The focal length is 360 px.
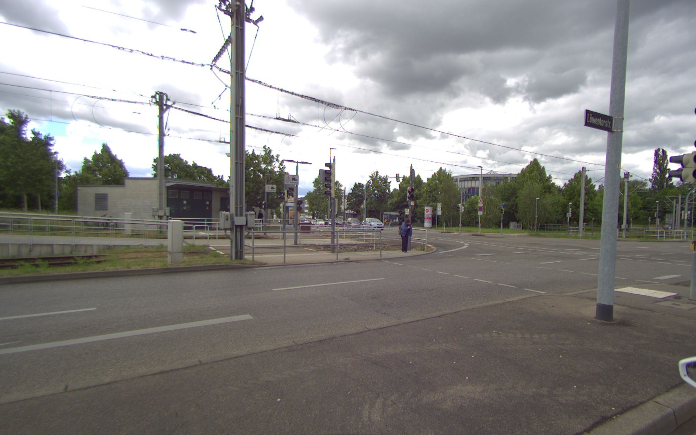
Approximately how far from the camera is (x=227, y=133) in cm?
1097

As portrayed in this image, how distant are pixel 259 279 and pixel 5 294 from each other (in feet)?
14.5

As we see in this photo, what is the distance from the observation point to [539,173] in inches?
2578

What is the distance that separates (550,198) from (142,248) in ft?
199

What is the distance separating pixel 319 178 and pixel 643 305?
1127 centimetres

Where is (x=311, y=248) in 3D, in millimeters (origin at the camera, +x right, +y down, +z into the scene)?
(-1729, 1216, 15948)

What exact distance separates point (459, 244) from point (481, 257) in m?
6.80

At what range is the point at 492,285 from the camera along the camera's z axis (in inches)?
314

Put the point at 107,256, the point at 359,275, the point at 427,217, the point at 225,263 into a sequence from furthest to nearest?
the point at 427,217
the point at 107,256
the point at 225,263
the point at 359,275

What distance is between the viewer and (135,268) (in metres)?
8.82

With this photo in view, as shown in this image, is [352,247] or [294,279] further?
[352,247]

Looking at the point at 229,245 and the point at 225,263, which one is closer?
the point at 225,263

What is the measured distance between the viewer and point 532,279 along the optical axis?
28.7 feet

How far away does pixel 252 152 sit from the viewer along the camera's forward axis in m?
31.4

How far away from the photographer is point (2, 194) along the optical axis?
3176 cm

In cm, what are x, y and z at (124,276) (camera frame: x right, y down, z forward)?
(-525, 124, 826)

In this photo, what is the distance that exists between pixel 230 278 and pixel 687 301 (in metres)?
9.24

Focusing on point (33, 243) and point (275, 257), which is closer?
point (275, 257)

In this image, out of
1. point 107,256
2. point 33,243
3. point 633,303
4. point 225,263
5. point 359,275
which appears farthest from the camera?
point 33,243

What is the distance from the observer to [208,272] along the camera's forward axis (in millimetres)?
8928

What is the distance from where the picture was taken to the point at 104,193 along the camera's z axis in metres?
28.2

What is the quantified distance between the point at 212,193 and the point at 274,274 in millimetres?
25802

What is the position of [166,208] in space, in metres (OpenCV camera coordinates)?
(-11.51, -0.69, 22.29)
